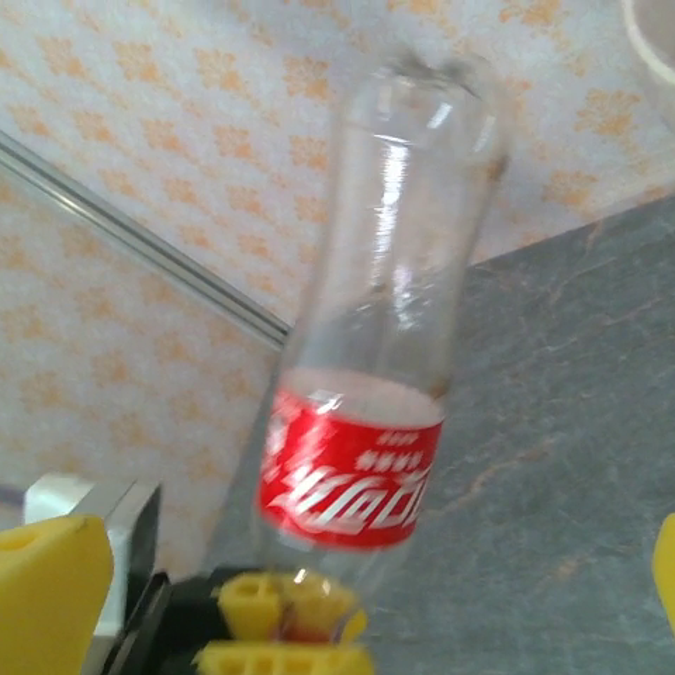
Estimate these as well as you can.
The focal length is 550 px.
the bottle at (422, 137) left-right relation to gripper:
right
the bottle at (422, 137) distance along gripper axis:
123mm
